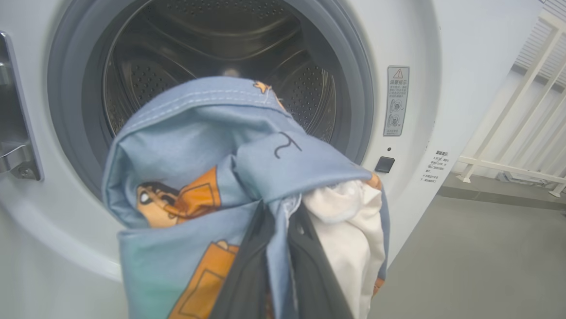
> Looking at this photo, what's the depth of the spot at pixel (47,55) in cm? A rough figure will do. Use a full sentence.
The camera is separated from the spot at pixel (47,55) by 18 centimetres.
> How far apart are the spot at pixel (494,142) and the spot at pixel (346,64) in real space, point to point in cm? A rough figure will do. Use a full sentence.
The spot at pixel (494,142) and the spot at pixel (346,64) are 163 centimetres apart.
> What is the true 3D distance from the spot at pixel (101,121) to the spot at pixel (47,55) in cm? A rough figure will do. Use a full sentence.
The spot at pixel (101,121) and the spot at pixel (47,55) are 8 centimetres apart.
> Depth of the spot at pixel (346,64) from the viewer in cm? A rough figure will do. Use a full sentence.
Relative to the camera, the spot at pixel (346,64) sits at a depth of 23 centimetres.
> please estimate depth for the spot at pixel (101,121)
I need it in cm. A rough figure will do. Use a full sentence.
The camera is separated from the spot at pixel (101,121) by 25 centimetres.
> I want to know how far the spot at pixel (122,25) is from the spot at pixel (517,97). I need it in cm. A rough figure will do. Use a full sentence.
As the crow flies, the spot at pixel (122,25) to the spot at pixel (517,97) is 170 centimetres.
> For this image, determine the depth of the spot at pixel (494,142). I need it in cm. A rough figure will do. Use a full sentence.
Judging by eye, the spot at pixel (494,142) is 134 centimetres from the camera.
